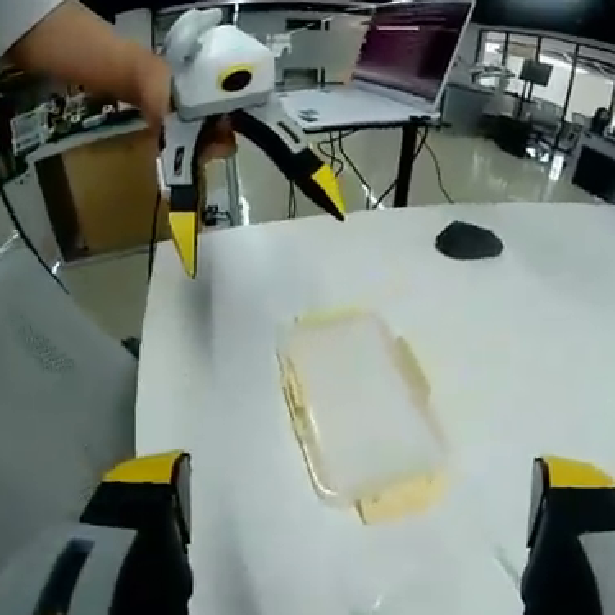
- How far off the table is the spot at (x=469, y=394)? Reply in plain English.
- It's 0.0 centimetres up.
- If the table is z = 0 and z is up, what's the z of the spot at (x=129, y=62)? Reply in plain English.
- Its height is 25.7 centimetres.
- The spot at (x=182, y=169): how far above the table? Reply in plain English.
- It's 16.1 centimetres up.
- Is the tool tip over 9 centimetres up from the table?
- yep
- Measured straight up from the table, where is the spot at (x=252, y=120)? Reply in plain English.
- It's 18.7 centimetres up.
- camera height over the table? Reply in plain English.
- It's 24.6 centimetres up.
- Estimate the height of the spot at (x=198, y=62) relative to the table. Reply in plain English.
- It's 24.4 centimetres up.
